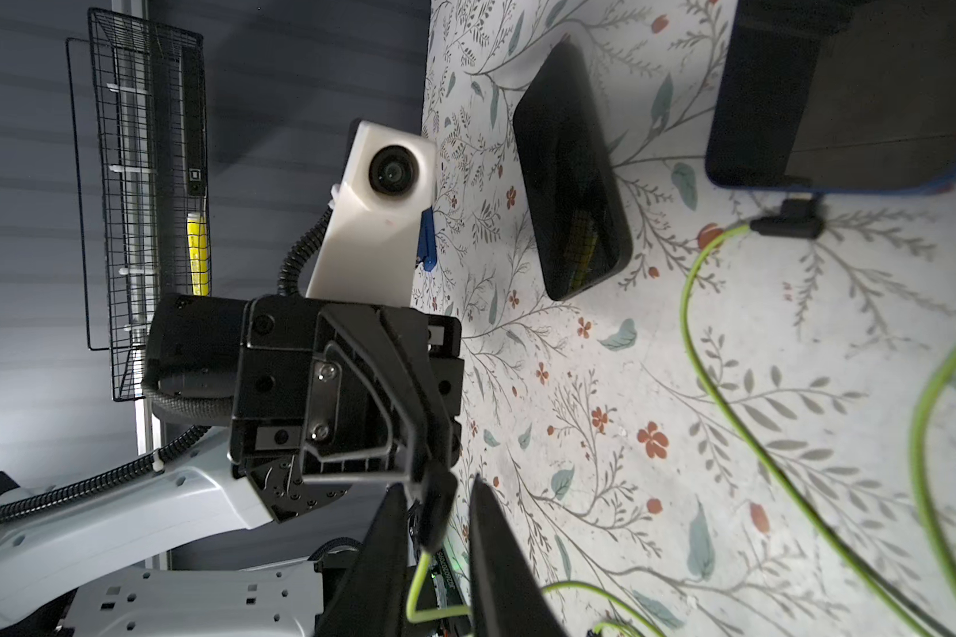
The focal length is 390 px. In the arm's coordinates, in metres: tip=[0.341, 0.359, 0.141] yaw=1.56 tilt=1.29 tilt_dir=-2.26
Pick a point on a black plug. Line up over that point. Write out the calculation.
Black plug: at (435, 512)
Going straight down, the gripper lands at: (444, 507)
Error right in the picture ≈ 0.001 m
Error up in the picture ≈ 0.000 m
Picture right, in the arm's axes = (cos(yaw), sin(yaw)) = (cos(1.56), sin(1.56)) = (0.011, 1.000)
Picture up, in the arm's axes = (-sin(yaw), cos(yaw)) = (-1.000, 0.011)
Move = error right × picture right + error up × picture up = 0.001 × (0.011, 1.000) + 0.000 × (-1.000, 0.011) = (0.000, 0.001) m
Goal = tip + move = (0.341, 0.359) + (0.000, 0.001) = (0.341, 0.360) m
Length of the move = √(0.000² + 0.001²) = 0.001 m
Lined up before the move (within 0.02 m)? 0.001 < 0.02, so yes
